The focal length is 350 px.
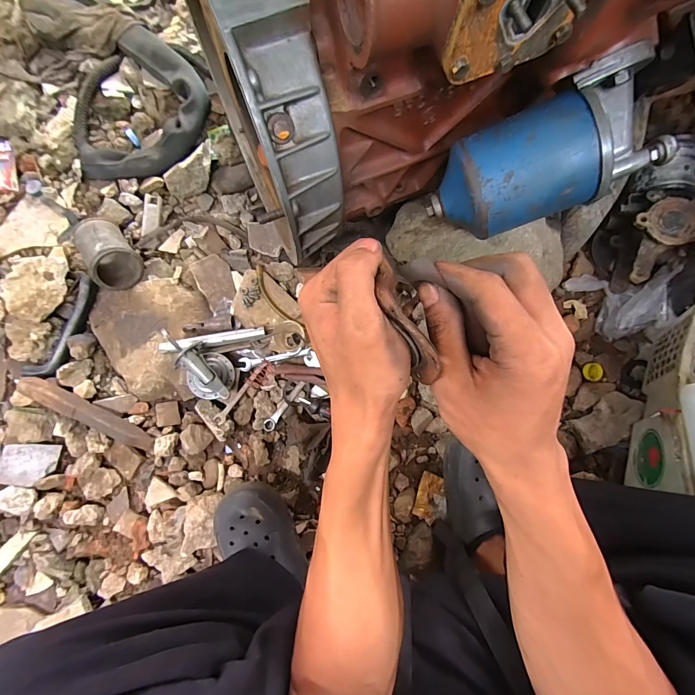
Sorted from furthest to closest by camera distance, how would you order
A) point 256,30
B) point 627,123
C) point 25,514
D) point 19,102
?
point 19,102, point 25,514, point 627,123, point 256,30

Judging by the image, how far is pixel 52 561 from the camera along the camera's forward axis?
541mm

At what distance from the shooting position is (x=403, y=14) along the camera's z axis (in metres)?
0.238

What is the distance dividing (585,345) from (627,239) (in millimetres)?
185

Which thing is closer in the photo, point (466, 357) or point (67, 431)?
point (466, 357)

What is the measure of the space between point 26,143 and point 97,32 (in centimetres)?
24.0

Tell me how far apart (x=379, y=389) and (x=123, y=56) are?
0.846m

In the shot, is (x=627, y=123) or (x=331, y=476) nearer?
(x=331, y=476)

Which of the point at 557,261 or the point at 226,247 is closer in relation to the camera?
the point at 557,261

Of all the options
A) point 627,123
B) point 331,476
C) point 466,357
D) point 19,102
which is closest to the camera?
point 466,357

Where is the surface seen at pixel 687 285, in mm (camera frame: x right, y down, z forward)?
(517, -94, 534)

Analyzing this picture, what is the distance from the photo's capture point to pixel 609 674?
0.690ft

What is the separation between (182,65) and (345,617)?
2.723 ft

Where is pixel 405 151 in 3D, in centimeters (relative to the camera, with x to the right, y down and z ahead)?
(7.0, -23.4, 41.9)

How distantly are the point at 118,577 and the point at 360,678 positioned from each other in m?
0.496

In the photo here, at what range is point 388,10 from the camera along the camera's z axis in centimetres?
23.2

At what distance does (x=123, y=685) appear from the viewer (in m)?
0.186

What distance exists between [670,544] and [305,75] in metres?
0.510

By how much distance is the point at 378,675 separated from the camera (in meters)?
0.245

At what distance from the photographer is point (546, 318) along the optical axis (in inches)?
7.12

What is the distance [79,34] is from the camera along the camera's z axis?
640 mm

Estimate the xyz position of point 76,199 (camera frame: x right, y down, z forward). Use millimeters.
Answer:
(-509, -278, 657)

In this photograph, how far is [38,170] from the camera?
64.7 cm
